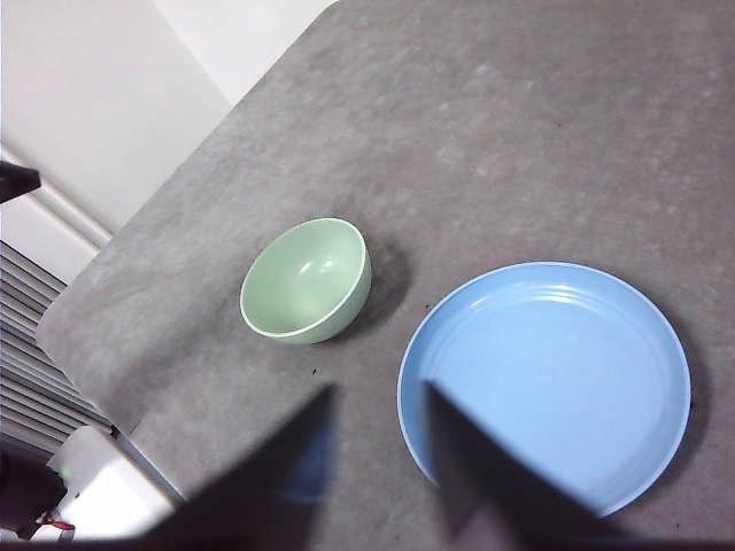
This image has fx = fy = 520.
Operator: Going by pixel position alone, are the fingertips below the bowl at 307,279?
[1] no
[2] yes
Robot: 2
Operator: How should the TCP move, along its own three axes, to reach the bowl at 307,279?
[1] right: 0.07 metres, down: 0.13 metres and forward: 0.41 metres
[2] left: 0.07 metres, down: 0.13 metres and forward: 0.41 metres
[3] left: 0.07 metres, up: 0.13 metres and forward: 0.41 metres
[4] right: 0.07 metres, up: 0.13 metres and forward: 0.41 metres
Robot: 2
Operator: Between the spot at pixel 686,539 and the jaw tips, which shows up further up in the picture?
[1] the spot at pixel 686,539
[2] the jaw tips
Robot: 2
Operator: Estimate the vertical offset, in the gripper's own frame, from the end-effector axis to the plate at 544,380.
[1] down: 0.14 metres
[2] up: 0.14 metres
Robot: 1
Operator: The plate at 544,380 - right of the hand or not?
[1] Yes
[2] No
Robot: 1
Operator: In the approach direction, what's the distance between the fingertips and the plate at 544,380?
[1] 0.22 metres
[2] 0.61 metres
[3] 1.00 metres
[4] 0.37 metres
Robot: 1
